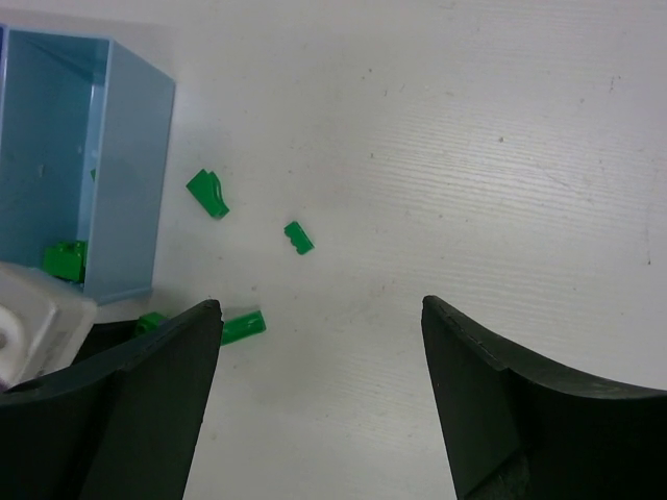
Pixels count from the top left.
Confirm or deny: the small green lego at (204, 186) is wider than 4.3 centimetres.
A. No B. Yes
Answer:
A
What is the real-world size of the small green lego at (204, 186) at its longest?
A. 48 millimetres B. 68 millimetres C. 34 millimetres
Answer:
C
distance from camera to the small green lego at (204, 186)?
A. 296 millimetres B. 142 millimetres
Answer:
A
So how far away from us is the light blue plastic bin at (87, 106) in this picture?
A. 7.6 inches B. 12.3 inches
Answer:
B
